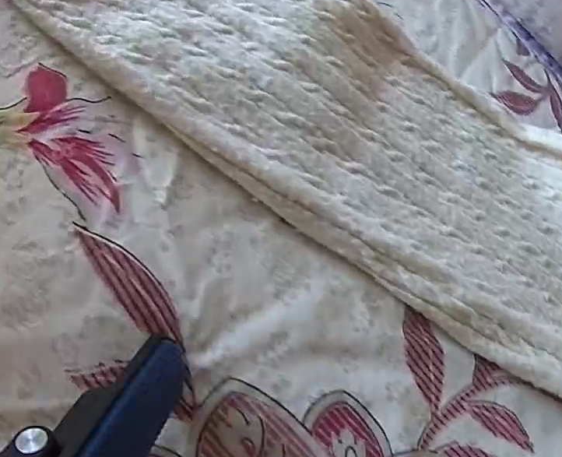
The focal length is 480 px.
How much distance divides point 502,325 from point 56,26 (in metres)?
0.184

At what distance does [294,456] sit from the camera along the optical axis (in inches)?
4.70

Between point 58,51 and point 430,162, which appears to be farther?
point 430,162

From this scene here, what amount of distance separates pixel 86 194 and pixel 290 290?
0.065 m

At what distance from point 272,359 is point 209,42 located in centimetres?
10.7

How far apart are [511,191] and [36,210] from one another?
0.607ft

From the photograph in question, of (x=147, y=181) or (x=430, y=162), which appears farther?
(x=430, y=162)

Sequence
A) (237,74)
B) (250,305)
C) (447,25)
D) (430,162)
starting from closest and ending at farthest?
(250,305)
(237,74)
(430,162)
(447,25)

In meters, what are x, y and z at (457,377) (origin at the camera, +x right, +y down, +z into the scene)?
(0.058, 0.052, 0.149)

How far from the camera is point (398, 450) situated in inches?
5.13

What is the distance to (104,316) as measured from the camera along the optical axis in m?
0.117

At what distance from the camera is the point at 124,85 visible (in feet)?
0.462

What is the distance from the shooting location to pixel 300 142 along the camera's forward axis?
0.516 feet

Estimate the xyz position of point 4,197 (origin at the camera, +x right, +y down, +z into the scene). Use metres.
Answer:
(-0.078, -0.007, 0.117)

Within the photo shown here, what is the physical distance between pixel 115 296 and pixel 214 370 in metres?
0.032

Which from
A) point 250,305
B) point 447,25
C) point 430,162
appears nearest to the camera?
point 250,305

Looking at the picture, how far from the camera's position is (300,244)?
5.84 inches

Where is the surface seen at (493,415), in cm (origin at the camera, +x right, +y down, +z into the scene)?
(7.2, 6.8, 14.8)

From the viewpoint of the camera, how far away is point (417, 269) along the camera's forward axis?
0.493ft

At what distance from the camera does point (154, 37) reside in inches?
5.85

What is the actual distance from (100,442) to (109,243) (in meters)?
0.061

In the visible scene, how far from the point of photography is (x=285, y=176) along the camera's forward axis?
147 millimetres

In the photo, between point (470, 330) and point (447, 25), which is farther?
point (447, 25)
